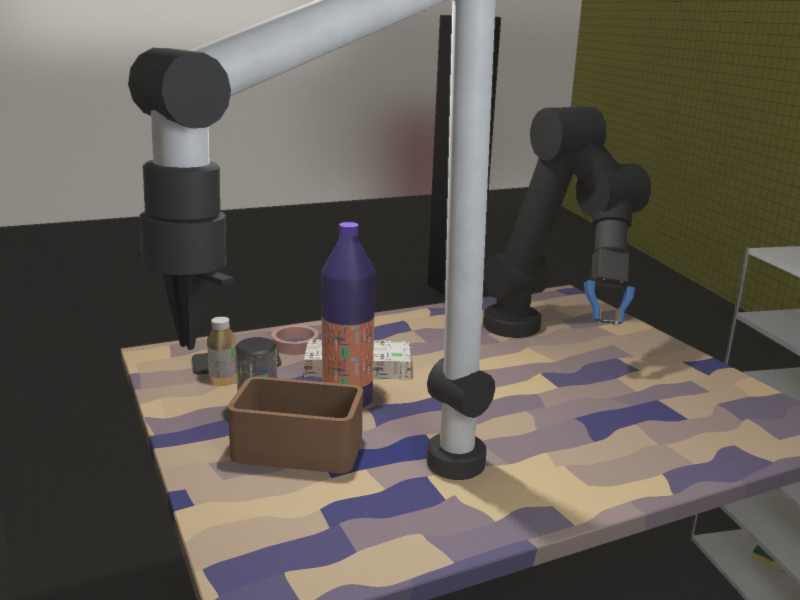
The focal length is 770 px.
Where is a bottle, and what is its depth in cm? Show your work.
Pixel: (221, 353)
Edges: (220, 317), (222, 385)
Apparent span = sqrt((222 - 220)^2 + (385 - 317)^2) = 68 px
True span: about 12.4 cm
Depth = focal length * true span / apparent span = 770 * 12.4 / 68 = 140.4 cm
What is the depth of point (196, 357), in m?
1.459
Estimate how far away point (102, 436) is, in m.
2.705
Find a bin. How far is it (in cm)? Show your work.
Pixel: (296, 431)
Edges: (228, 418), (361, 430)
Apparent span = sqrt((361 - 228)^2 + (430 - 418)^2) = 134 px
True span: about 19.5 cm
Depth = focal length * true span / apparent span = 770 * 19.5 / 134 = 112.1 cm
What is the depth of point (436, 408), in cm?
131.8
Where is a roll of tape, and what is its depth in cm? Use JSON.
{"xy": [293, 333], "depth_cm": 157.8}
